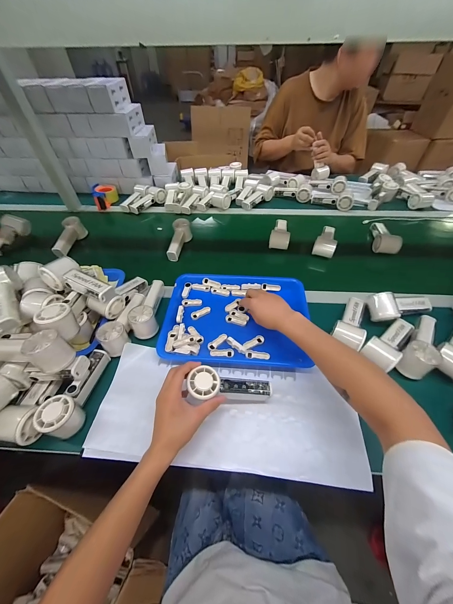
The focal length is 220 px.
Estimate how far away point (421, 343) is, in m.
0.436
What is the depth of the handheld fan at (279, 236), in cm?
74.6
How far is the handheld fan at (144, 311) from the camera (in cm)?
53.5
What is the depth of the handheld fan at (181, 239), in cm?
70.7
